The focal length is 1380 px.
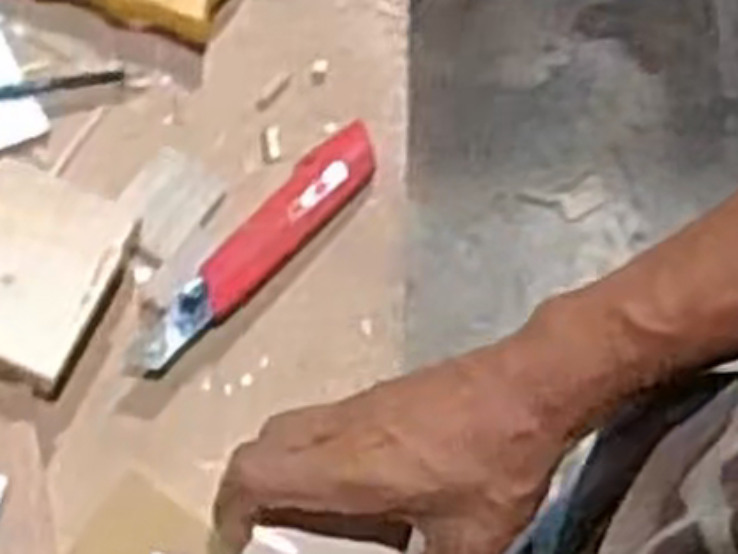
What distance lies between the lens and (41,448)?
0.64m

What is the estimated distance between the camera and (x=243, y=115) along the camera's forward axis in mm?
733

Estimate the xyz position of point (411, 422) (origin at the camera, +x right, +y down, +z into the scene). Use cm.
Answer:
(1.6, 5.6, 53.6)

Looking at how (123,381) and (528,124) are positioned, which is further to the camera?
(528,124)

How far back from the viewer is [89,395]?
0.65m

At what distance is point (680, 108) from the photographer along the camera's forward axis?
1.69 m

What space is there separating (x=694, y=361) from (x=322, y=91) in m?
0.30

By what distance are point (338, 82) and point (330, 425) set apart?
0.848 feet

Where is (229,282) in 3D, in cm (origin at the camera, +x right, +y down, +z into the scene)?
(-6.9, 0.3, 67.8)

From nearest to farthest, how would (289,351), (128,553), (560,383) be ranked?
(560,383)
(128,553)
(289,351)

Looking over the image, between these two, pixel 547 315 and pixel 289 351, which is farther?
pixel 289 351

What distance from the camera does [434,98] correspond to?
166.3 cm

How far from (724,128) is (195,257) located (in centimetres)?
113.0

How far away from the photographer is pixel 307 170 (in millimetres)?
707

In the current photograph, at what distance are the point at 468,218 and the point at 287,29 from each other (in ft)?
2.77

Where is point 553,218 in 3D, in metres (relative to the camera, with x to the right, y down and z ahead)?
(0.210, -0.067, 1.605)

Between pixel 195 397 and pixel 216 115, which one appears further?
pixel 216 115

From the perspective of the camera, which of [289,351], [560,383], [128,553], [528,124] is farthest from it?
[528,124]

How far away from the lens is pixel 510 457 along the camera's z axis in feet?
1.73

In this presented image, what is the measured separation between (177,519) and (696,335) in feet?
0.84

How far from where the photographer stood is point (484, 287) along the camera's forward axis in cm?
154.0

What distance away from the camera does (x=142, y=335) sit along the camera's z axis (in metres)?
0.67

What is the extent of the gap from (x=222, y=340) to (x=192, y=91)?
0.15 meters
